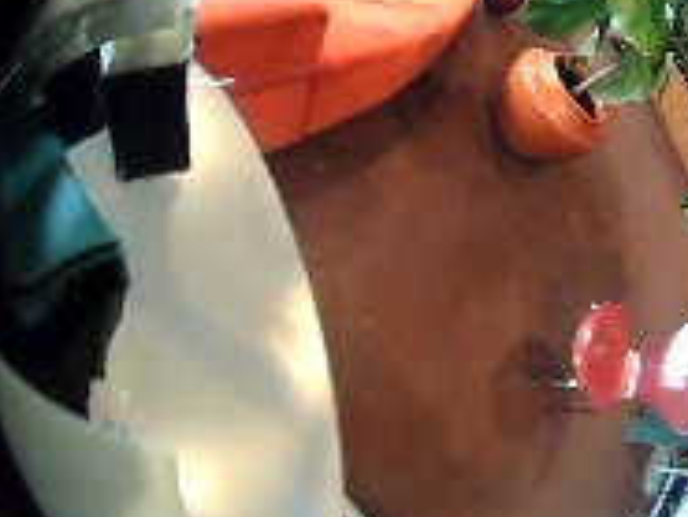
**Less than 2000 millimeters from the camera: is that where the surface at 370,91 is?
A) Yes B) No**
A

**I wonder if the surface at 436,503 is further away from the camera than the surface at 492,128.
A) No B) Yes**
A

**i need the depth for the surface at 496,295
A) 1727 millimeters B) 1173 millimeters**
B

